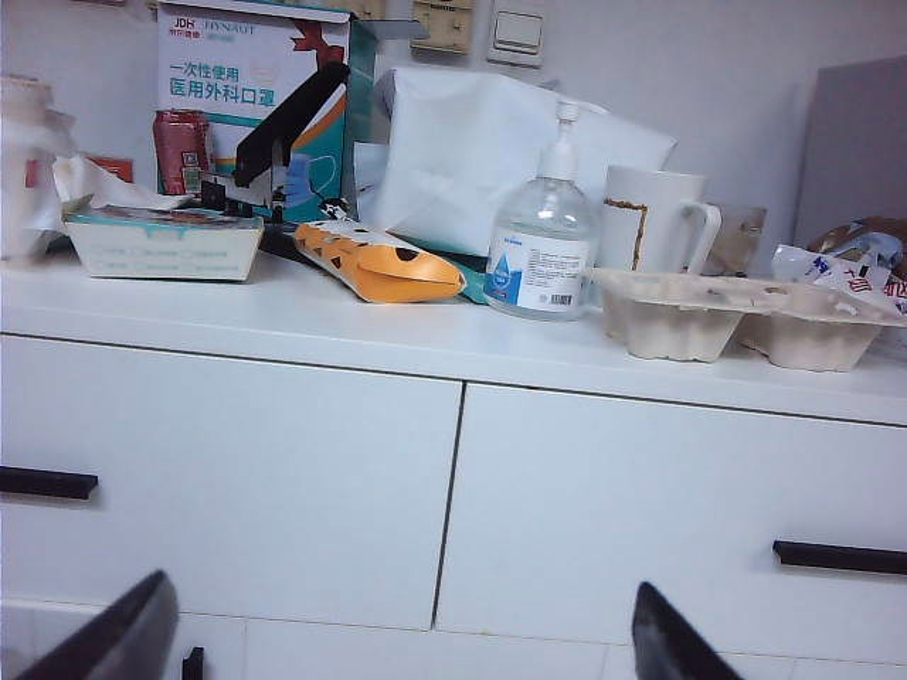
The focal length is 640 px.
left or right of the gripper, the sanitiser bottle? right
